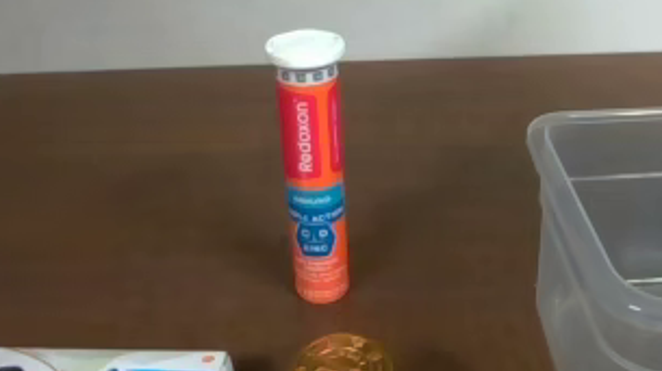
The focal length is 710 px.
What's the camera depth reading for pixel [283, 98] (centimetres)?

30.2 centimetres

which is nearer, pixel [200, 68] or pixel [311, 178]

pixel [311, 178]

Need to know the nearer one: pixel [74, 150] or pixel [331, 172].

pixel [331, 172]

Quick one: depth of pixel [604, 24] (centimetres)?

59.9 centimetres

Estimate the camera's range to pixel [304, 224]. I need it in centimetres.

33.7 centimetres

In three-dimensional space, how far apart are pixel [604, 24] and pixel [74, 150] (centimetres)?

44.5 centimetres

